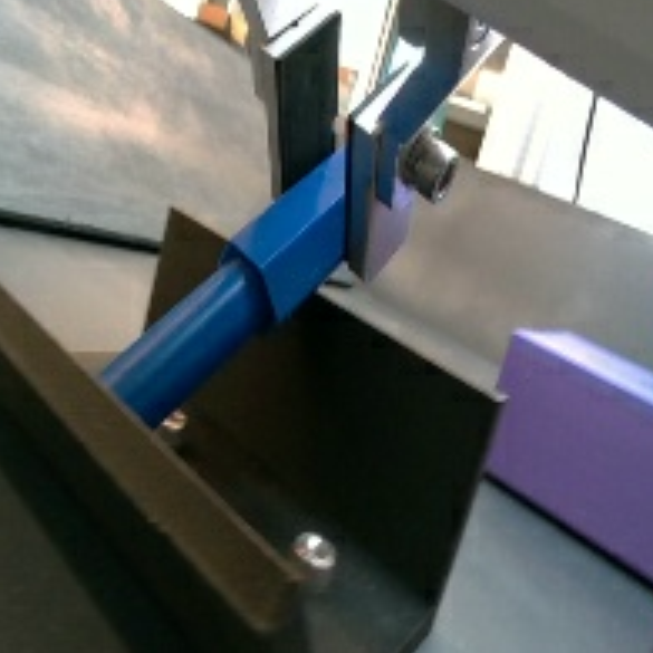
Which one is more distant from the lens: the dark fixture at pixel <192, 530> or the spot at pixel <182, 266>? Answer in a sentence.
Of the dark fixture at pixel <192, 530> and the spot at pixel <182, 266>, the more distant from the viewpoint is the spot at pixel <182, 266>.
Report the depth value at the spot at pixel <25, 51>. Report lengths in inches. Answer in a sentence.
The camera is separated from the spot at pixel <25, 51> by 12.6 inches.
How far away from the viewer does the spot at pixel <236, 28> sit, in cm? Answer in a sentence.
From where the picture was taken, the spot at pixel <236, 28> is about 239.7 centimeters away.
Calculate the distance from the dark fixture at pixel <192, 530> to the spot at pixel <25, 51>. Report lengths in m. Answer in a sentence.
From the dark fixture at pixel <192, 530> to the spot at pixel <25, 51> it is 0.344 meters.
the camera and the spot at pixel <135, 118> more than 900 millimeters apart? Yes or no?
No.
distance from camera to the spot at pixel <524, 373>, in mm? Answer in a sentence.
In camera coordinates, the spot at pixel <524, 373> has a depth of 236 millimeters.
